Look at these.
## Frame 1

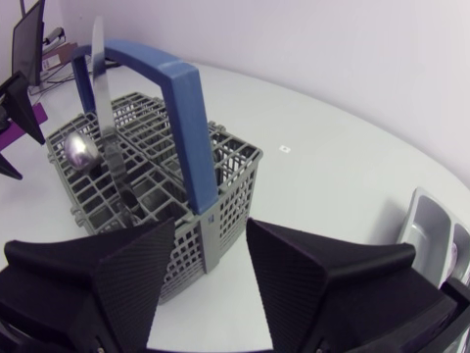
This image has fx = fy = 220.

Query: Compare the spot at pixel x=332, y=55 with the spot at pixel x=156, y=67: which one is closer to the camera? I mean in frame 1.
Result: the spot at pixel x=156, y=67
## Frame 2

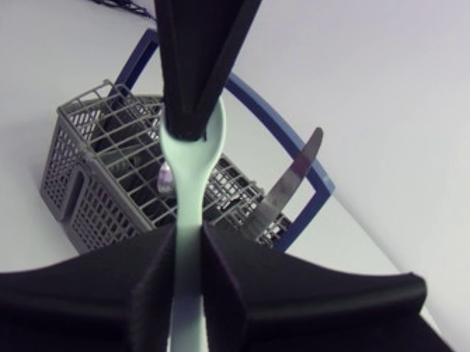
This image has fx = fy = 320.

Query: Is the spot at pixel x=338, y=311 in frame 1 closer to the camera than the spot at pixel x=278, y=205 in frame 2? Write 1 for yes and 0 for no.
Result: 1
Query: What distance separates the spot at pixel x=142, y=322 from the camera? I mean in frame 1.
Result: ~7.4 cm
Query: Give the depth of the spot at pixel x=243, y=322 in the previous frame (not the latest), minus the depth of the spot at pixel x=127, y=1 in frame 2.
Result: -73.1 cm
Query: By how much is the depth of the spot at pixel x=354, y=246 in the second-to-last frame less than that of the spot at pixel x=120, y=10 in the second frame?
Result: 81.5 cm
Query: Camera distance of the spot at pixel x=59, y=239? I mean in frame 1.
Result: ~23.1 cm
